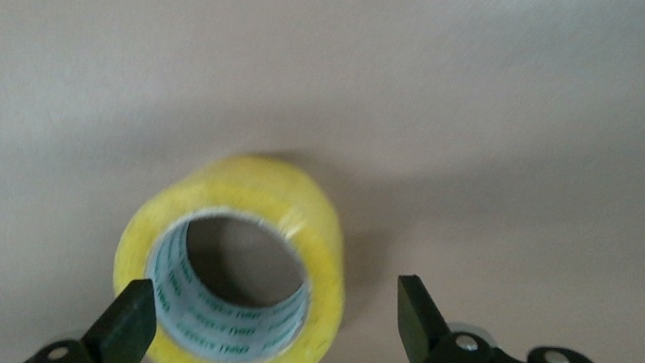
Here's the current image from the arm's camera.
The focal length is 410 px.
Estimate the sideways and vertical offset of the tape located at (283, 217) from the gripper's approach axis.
Right: 0.2 cm, up: 2.3 cm.

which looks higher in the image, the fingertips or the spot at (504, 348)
The fingertips.

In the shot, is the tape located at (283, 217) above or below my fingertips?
Above.

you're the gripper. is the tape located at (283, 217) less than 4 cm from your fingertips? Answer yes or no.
Yes.

